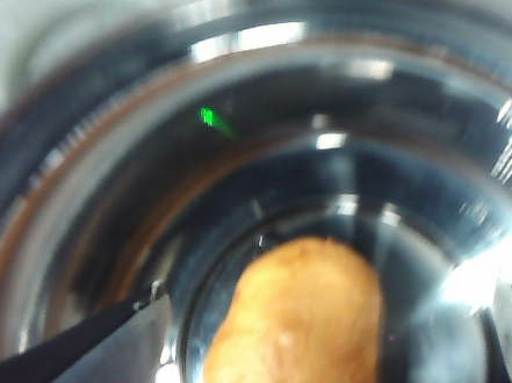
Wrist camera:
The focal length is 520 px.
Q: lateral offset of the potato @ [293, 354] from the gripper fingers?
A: Best guess: 1.2 centimetres left.
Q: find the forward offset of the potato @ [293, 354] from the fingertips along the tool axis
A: 1.6 centimetres ahead.
